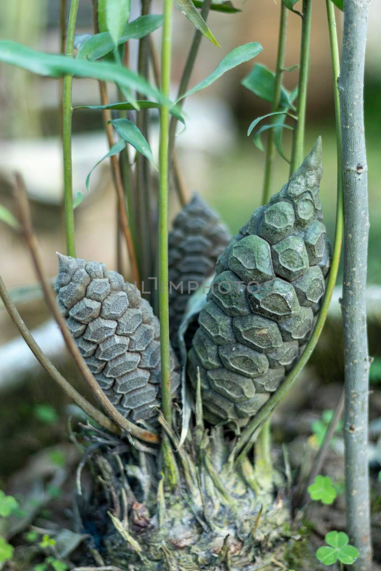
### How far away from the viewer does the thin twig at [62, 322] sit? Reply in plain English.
Maybe 31.7 centimetres.

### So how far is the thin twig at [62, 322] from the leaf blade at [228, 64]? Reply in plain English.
Somewhere around 14.2 centimetres.

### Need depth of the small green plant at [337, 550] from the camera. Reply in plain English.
Maybe 41.6 centimetres.

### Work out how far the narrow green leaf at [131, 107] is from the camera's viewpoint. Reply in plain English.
Approximately 38.6 centimetres.

